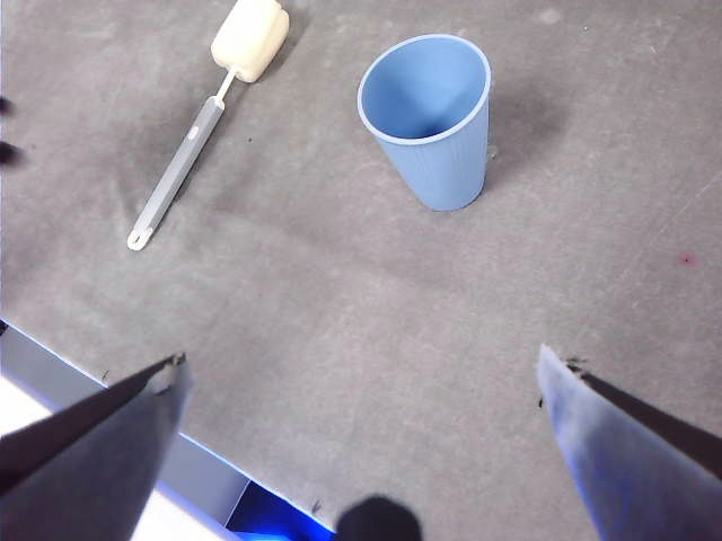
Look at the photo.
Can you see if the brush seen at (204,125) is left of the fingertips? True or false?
true

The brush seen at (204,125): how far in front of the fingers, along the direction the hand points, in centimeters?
39.9 cm

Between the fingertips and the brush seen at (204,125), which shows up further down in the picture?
the fingertips

